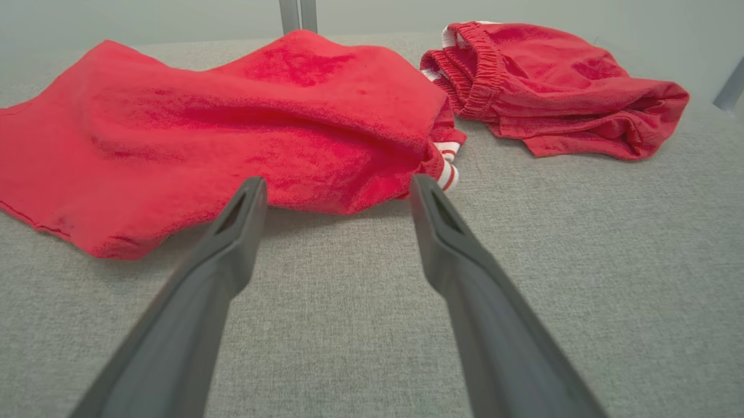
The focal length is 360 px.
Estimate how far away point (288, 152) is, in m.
0.217
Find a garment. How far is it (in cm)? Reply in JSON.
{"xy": [526, 79], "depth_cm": 26.8}
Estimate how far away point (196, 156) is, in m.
0.227
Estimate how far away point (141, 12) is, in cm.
74.7
